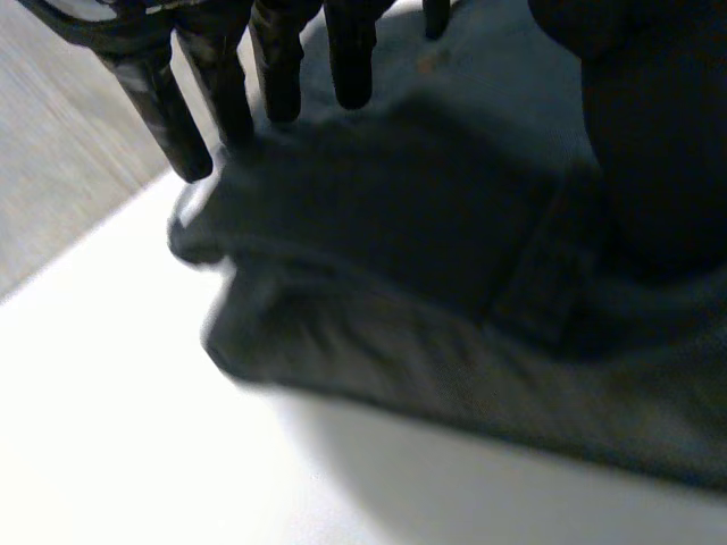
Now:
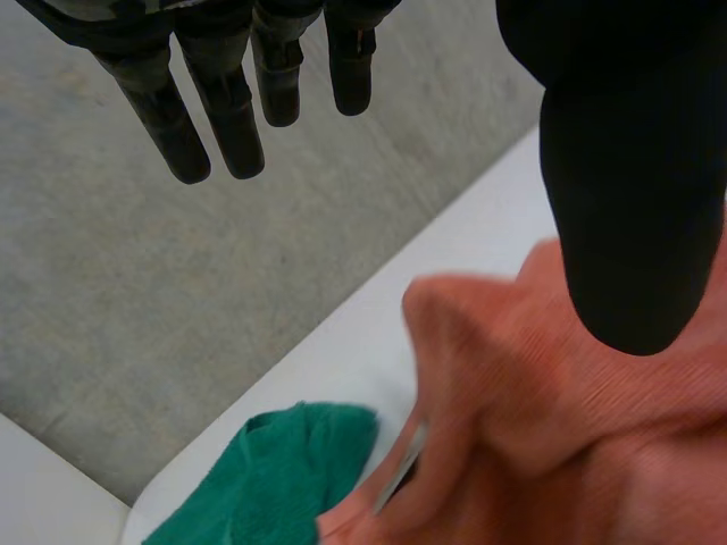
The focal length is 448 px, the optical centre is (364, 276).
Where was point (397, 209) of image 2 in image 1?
[83, 182]
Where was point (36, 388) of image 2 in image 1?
out of view
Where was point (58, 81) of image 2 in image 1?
out of view
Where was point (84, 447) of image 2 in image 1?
out of view
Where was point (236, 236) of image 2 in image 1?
out of view
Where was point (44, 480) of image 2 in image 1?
out of view
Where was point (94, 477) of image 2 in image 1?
out of view
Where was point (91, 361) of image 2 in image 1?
out of view
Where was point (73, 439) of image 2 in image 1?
out of view
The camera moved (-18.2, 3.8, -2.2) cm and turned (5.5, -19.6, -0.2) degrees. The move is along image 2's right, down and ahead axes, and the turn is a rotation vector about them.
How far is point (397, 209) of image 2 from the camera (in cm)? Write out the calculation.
Match in image 1: (83, 182)
Lens distortion: small
Corrected for the turn = (83, 182) rotated by (-5.5, 19.6, 0.2) degrees = (267, 235)
Parallax in x = 267 − 397 = -130 px
Pixels from centre = 267 − 364 = -97 px
Depth = (focal length × move right − pixels from centre × move ahead) / parallax = (448 × (-18.2) − (-97) × (-2.2)) / (-130) = (-8153.6 − 213.4) / (-130) = -8367 / (-130) = 64.4 cm
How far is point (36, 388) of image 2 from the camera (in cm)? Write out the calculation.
Match in image 1: out of view, so can't triangulate
Depth by eye ≈ 52.5 cm
